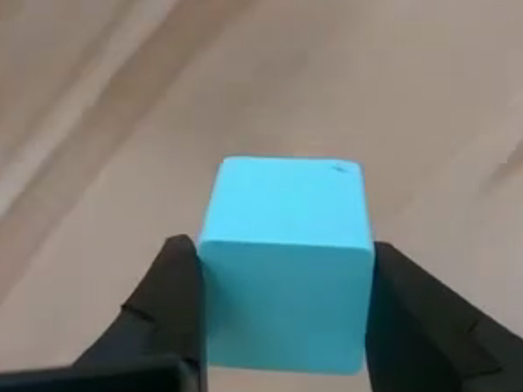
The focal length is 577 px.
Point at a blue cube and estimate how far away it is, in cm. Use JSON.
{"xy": [286, 263], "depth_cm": 9.5}
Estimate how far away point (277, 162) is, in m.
0.118
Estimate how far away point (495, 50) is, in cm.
15.7
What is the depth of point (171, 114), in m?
0.148
